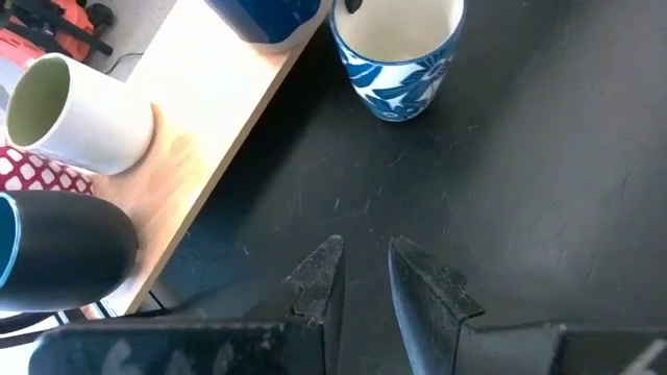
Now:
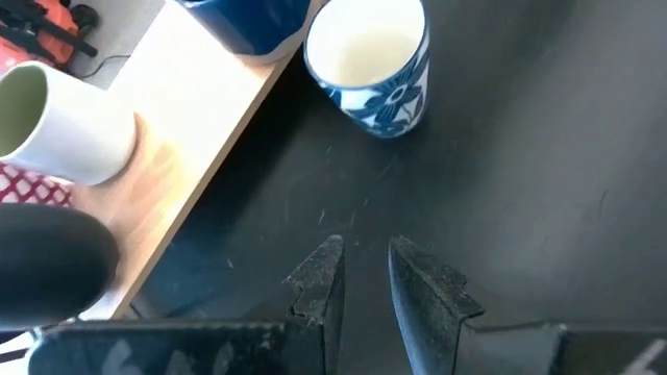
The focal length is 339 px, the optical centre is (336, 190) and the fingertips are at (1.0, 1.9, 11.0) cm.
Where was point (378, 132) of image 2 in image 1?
[395, 115]
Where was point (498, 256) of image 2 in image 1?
[510, 249]
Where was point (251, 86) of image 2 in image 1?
[265, 74]
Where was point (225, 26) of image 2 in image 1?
[241, 14]
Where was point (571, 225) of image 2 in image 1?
[588, 214]
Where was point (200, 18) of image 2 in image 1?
[216, 6]
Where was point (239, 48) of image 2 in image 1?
[253, 37]
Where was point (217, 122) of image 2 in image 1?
[232, 111]
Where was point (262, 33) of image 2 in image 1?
[276, 20]
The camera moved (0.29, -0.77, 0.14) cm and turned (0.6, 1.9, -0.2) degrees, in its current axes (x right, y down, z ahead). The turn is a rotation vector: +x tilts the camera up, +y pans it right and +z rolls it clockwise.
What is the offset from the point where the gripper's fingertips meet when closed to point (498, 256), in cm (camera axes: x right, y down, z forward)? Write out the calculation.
In image 1: (510, 249)
Lens distortion: small
With the camera's turn undone = (510, 249) rotated by (-0.6, -1.9, 0.2) degrees = (496, 252)
Shift in y = 252 − 256 = -4 px, too small to triangulate
Depth by eye ≈ 26.1 cm
Right of the camera ≈ 12.6 cm
Down from the camera ≈ 5.2 cm
From the fingertips = (right, down, depth) − fingertips = (12.6, 5.2, 26.1) − (1.0, 1.9, 11.0) = (11.6, 3.3, 15.1) cm
Is that point where the fingertips would close? no
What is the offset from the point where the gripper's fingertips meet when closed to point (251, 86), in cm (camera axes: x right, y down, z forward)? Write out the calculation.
In image 1: (265, 74)
Lens distortion: small
With the camera's turn undone = (265, 74) rotated by (-0.6, -1.9, 0.2) degrees = (254, 77)
Shift in y = 77 − 86 = -9 px, too small to triangulate
Depth by eye ≈ 32.6 cm
Right of the camera = (x − centre x) × depth / focal length = (251 − 336) × 32.6 / 339 = -8.2 cm
Down from the camera = (y − centre y) × depth / focal length = (86 − 190) × 32.6 / 339 = -10.0 cm
From the fingertips = (right, down, depth) − fingertips = (-8.2, -10.0, 32.6) − (1.0, 1.9, 11.0) = (-9.2, -11.9, 21.6) cm
Is that point where the fingertips would close? no
